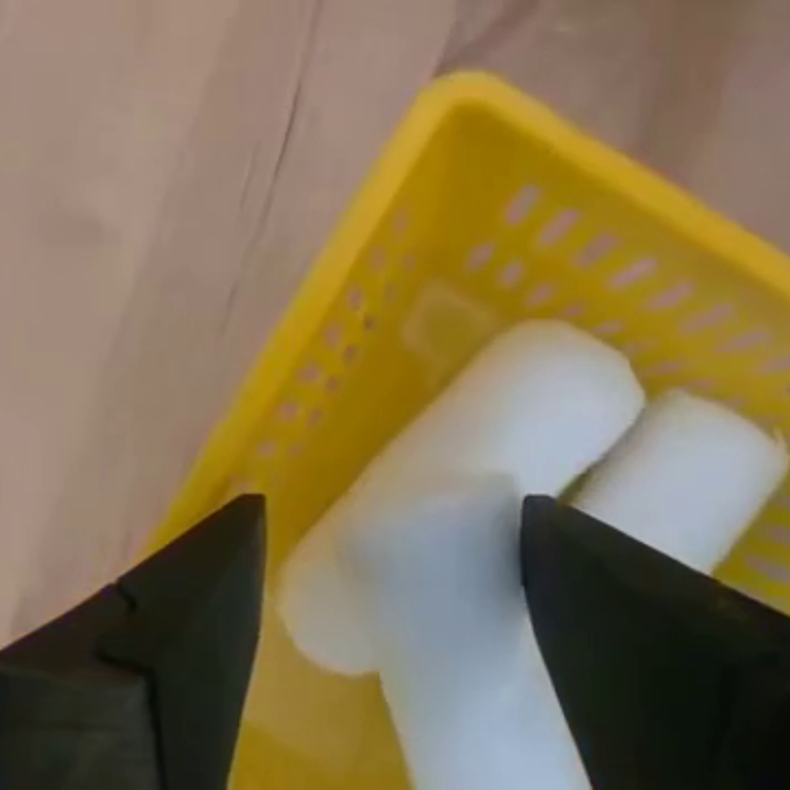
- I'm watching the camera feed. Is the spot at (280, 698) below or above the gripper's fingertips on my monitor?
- below
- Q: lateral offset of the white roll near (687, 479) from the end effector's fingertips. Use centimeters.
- right by 5.1 cm
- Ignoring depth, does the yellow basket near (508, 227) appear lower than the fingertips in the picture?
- no
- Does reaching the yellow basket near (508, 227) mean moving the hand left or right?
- right
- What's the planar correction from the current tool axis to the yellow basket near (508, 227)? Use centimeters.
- right by 1.9 cm / up by 4.1 cm
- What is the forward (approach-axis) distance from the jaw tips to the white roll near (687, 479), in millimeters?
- 16 mm
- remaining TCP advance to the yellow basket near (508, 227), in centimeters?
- 2.9 cm
